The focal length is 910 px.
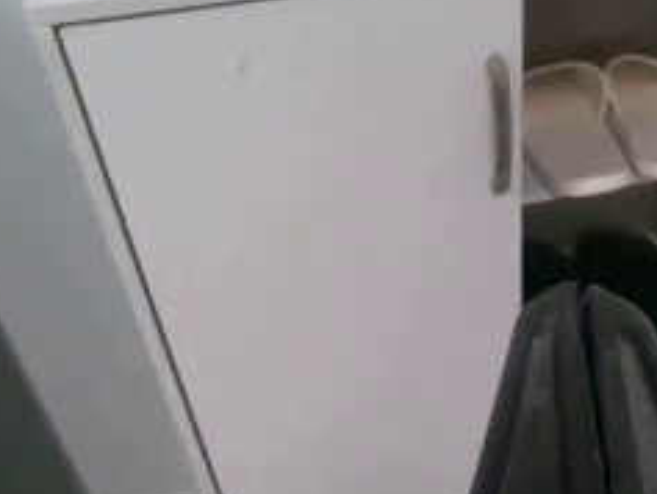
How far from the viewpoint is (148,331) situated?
617mm

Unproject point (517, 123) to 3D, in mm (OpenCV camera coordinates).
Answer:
(117, -77, 575)

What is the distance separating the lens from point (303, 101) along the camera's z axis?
0.545 meters

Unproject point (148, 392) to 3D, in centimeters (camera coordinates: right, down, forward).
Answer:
(-18.9, 15.7, 102.8)

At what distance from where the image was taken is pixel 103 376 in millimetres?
1010

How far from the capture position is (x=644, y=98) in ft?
2.443

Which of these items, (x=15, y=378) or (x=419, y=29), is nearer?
(x=419, y=29)

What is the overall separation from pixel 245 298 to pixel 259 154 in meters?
0.106

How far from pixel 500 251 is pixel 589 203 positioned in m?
0.362

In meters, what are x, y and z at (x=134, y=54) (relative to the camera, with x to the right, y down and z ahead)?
(-0.096, -0.097, 0.514)

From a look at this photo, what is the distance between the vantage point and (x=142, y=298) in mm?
601

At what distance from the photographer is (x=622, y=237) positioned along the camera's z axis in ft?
3.069

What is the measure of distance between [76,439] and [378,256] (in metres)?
0.570

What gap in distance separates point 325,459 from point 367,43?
0.340 meters

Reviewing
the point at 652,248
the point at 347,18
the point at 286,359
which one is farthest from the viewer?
the point at 652,248

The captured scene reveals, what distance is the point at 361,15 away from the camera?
520 millimetres

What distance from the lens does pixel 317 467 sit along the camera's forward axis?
28.69 inches

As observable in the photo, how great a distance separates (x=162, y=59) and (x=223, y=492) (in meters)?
0.350

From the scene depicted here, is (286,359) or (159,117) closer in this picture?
(159,117)

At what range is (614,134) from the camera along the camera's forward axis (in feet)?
2.383

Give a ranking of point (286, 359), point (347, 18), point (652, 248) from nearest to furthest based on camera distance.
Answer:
point (347, 18) < point (286, 359) < point (652, 248)

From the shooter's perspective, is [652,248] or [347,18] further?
[652,248]

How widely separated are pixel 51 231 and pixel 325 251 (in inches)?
14.95
